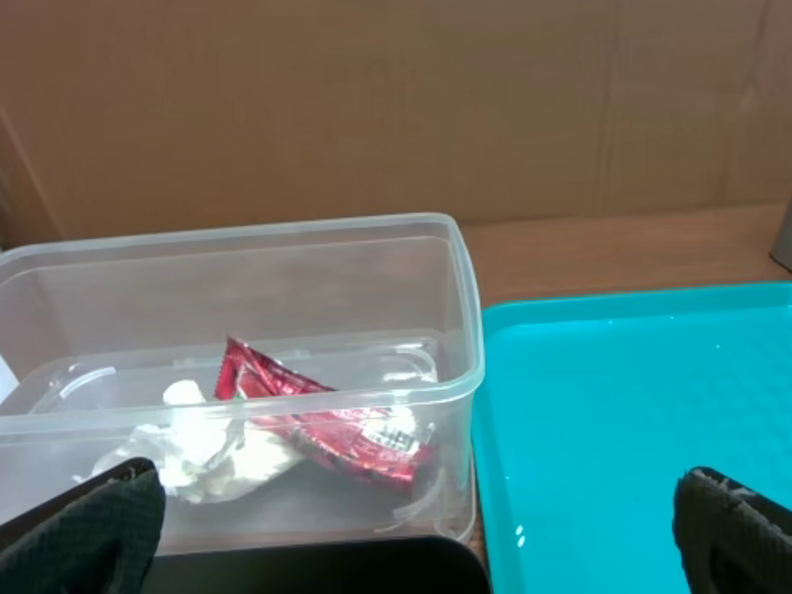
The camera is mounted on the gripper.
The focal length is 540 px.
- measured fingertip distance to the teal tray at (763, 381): 13.4 inches
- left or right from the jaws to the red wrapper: left
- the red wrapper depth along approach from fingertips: 4.6 inches
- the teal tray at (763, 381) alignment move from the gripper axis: 8.8 inches right, then 5.2 inches down
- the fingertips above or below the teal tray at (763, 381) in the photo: below
